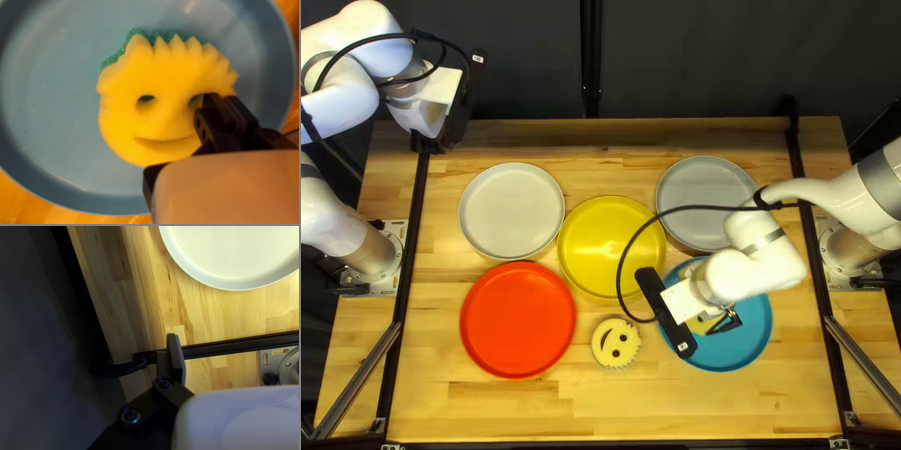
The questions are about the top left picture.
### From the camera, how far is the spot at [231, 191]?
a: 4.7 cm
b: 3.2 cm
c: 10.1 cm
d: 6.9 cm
d

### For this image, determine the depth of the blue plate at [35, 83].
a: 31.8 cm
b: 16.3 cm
b

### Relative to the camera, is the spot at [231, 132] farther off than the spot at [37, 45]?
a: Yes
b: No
b

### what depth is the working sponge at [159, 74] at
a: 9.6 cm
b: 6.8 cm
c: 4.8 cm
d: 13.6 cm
d

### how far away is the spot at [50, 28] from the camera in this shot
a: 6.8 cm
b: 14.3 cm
b

